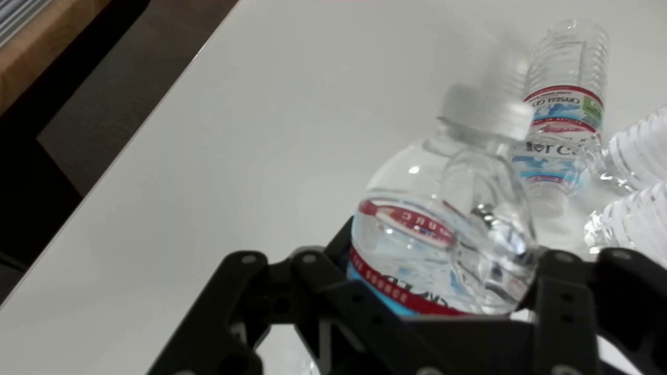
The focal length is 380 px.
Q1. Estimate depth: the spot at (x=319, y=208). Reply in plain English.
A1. 26.9 cm from the camera.

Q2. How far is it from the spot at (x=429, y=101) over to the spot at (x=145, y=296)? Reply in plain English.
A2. Approximately 26.6 cm.

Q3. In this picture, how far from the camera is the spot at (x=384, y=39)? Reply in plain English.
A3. About 35.4 cm from the camera.

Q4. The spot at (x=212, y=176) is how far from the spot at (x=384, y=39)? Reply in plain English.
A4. Around 20.6 cm, point to point.

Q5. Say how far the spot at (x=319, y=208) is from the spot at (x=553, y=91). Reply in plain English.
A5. Just about 20.7 cm.

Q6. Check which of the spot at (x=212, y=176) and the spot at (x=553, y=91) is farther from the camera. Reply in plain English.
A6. The farther one is the spot at (x=553, y=91).

